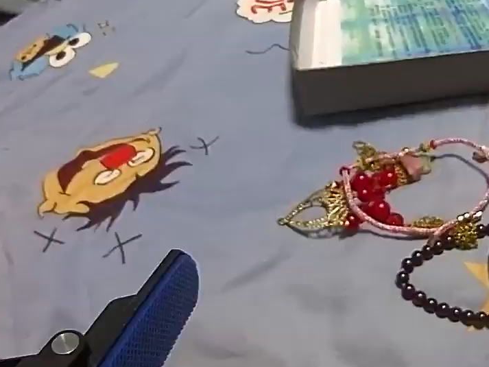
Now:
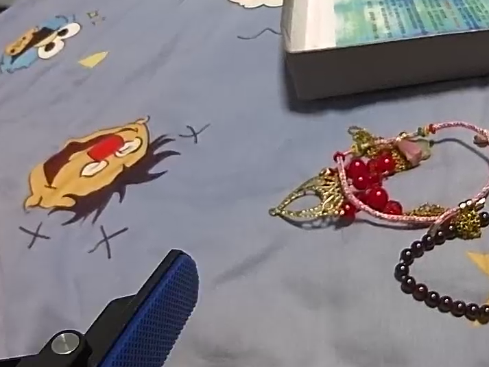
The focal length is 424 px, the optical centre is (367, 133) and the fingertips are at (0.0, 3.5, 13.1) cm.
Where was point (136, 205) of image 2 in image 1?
[149, 213]
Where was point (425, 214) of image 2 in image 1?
[425, 225]
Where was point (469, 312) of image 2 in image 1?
[465, 318]
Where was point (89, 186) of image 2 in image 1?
[102, 193]
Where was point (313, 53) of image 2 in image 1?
[319, 70]
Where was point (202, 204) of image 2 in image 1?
[212, 214]
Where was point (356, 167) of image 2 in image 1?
[360, 180]
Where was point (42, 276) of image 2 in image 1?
[54, 279]
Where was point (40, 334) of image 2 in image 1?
[52, 335]
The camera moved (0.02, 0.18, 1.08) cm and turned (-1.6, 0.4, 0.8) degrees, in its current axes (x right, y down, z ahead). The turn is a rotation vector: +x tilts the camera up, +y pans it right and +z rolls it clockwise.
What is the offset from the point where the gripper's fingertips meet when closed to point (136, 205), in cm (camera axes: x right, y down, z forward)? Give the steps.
Match in image 1: (149, 213)
Lens distortion: too large to triangulate
Depth by eye ≈ 19.9 cm
Right of the camera ≈ -12.3 cm
Down from the camera ≈ 3.8 cm
From the fingertips = (right, down, depth) - fingertips = (-12.3, 3.8, 19.9) - (0.0, 3.5, 13.1) = (-12.3, 0.3, 6.8) cm
Would the fingertips close on that exact spot? no
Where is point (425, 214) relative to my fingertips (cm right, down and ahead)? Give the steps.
Match in image 1: (425, 225)
Lens distortion: small
Without the rotation = (425, 225) rotated by (1.6, -0.4, -0.8) degrees = (423, 212)
Disparity in x = 423 - 425 = -2 px, too small to triangulate
Depth by eye ≈ 18.9 cm
Right of the camera = (x - centre x) · depth / focal length = (425 - 367) · 18.9 / 424 = 2.6 cm
Down from the camera = (y - centre y) · depth / focal length = (214 - 133) · 18.9 / 424 = 3.6 cm
From the fingertips = (right, down, depth) - fingertips = (2.6, 3.6, 18.9) - (0.0, 3.5, 13.1) = (2.6, 0.1, 5.8) cm
Would the fingertips close on that exact spot? no
